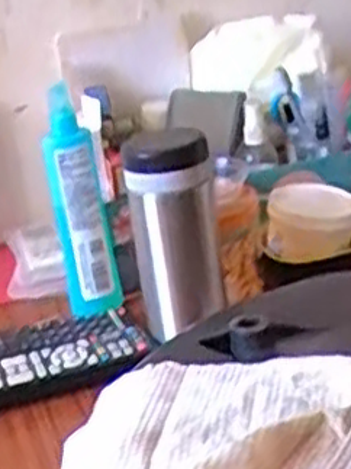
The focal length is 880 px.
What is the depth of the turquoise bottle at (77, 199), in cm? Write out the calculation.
Opposite edges: (57, 83), (100, 314)
Physical span ≈ 20.5 cm
Span in the image = √((100 - 57)² + (314 - 83)²) = 235 px
Distance = focal length × physical span / span in the image = 880 × 20.5 / 235 = 76.8 cm
